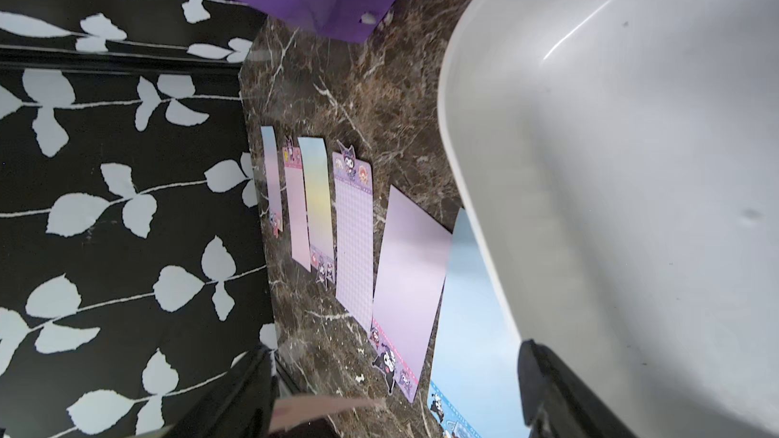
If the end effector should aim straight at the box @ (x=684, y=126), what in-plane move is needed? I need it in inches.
right 5.1 in, up 1.6 in
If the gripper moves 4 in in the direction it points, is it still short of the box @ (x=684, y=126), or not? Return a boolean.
false
